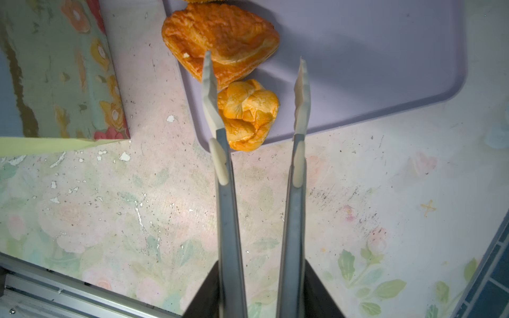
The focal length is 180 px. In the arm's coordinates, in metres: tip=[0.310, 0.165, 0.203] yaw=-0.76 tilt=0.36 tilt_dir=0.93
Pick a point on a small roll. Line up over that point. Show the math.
Small roll: pixel (248, 113)
Where the gripper would land: (257, 269)
Offset right in the image ≈ -0.017 m
Offset up in the image ≈ 0.099 m
Image right, in the arm's axes = (cos(yaw), sin(yaw)) = (cos(-0.76), sin(-0.76)) = (0.725, -0.689)
Image up, in the arm's axes = (-sin(yaw), cos(yaw)) = (0.689, 0.725)
Move = offset right × image right + offset up × image up = -0.017 × (0.725, -0.689) + 0.099 × (0.689, 0.725) = (0.056, 0.083) m
Target = tip + move = (0.310, 0.165) + (0.056, 0.083) = (0.366, 0.248) m
Length of the move = √(0.056² + 0.083²) = 0.100 m
Already lined up (within 0.02 m)? 0.100 ≥ 0.02, so no
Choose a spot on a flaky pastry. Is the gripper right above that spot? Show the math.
Flaky pastry: pixel (220, 41)
Where the gripper would land: (257, 269)
Offset right in the image ≈ -0.046 m
Offset up in the image ≈ 0.167 m
Image right, in the arm's axes = (cos(yaw), sin(yaw)) = (cos(-0.76), sin(-0.76)) = (0.725, -0.689)
Image up, in the arm's axes = (-sin(yaw), cos(yaw)) = (0.689, 0.725)
Move = offset right × image right + offset up × image up = -0.046 × (0.725, -0.689) + 0.167 × (0.689, 0.725) = (0.082, 0.153) m
Target = tip + move = (0.310, 0.165) + (0.082, 0.153) = (0.392, 0.318) m
Length of the move = √(0.082² + 0.153²) = 0.174 m
Lined up (within 0.02 m)? 0.174 ≥ 0.02, so no
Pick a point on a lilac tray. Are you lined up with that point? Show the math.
Lilac tray: pixel (372, 55)
Where the gripper would land: (257, 269)
Offset right in the image ≈ 0.152 m
Offset up in the image ≈ 0.178 m
Image right, in the arm's axes = (cos(yaw), sin(yaw)) = (cos(-0.76), sin(-0.76)) = (0.725, -0.689)
Image up, in the arm's axes = (-sin(yaw), cos(yaw)) = (0.689, 0.725)
Move = offset right × image right + offset up × image up = 0.152 × (0.725, -0.689) + 0.178 × (0.689, 0.725) = (0.233, 0.024) m
Target = tip + move = (0.310, 0.165) + (0.233, 0.024) = (0.543, 0.189) m
Length of the move = √(0.233² + 0.024²) = 0.234 m
Lined up (within 0.02 m)? 0.234 ≥ 0.02, so no
